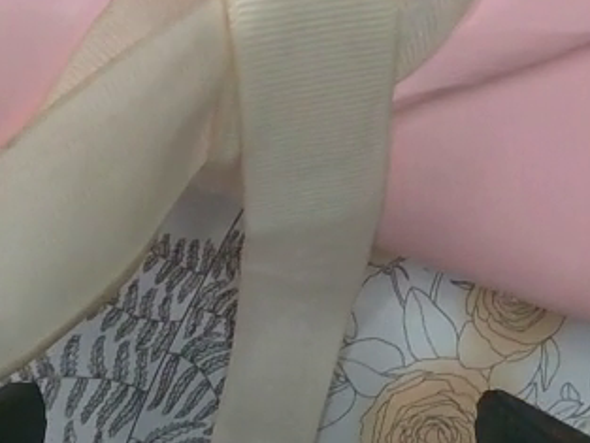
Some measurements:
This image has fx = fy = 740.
At what distance from the camera does the cream ribbon at (310, 138) appear, in mm? A rough figure will do. Number only. 119
Can you tell how far pixel (219, 14) is from the camera, in mm? A rough figure will do. Number only. 104
Are the camera and pixel (127, 425) separated by more than 100 mm? (Y/N) Y.
Roughly how far is pixel (332, 411) from the cream ribbon at (310, 138) in the actual scene, in mm? A rough figure will do. Number only. 91
Verify: pixel (236, 149) has smaller depth from the camera than pixel (332, 411). (Y/N) Y.
I'd like to know the distance between pixel (236, 149) and pixel (127, 425). I need it in mm. A rough figure will do. Number only. 97
pixel (187, 406) further than 120 mm from cam
(Y/N) Y.
